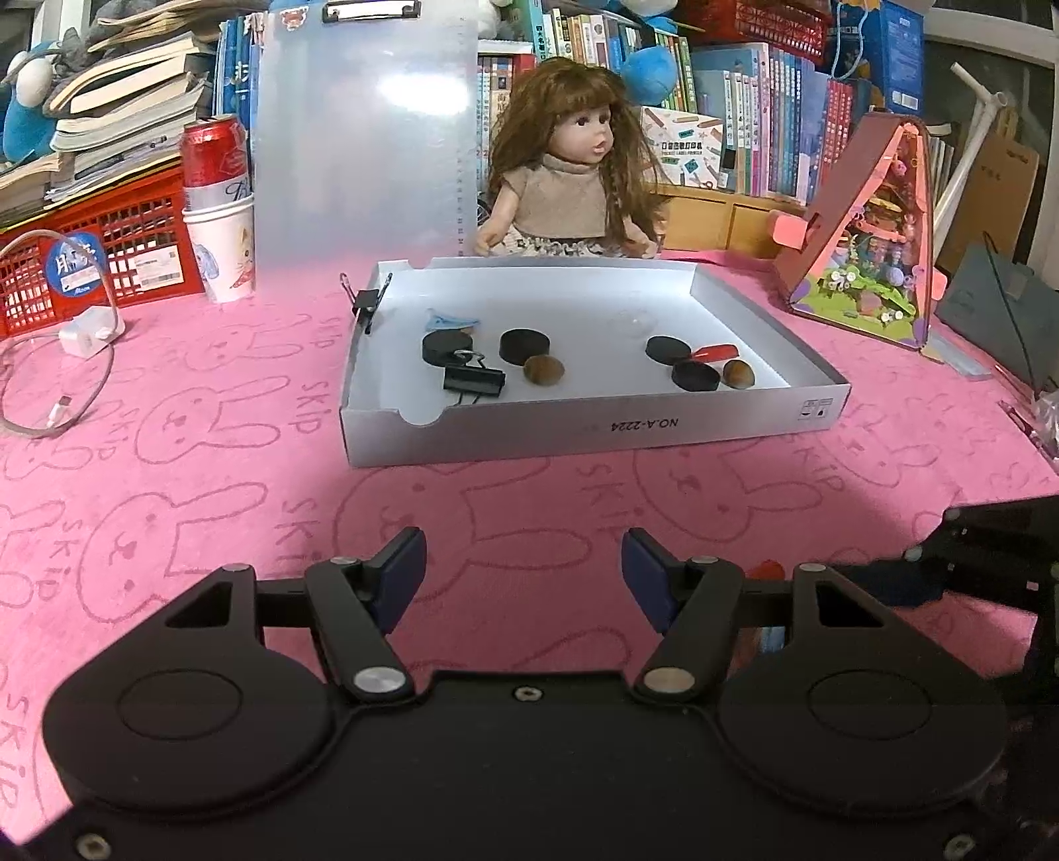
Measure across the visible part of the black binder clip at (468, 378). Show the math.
True size ~ 3.6 cm
Edges: (444, 378), (505, 378)
Size in the image = 505 - 444 = 61 px
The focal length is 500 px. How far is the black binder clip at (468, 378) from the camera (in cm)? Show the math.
Depth = focal length * true size / size in the image = 500 * 3.6 / 61 = 29.5 cm
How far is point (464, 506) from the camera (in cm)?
21.9
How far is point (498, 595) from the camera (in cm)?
18.3
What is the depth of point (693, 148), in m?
0.527
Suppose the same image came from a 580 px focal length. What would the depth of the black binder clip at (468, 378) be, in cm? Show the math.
Depth = focal length * true size / size in the image = 580 * 3.6 / 61 = 34.2 cm
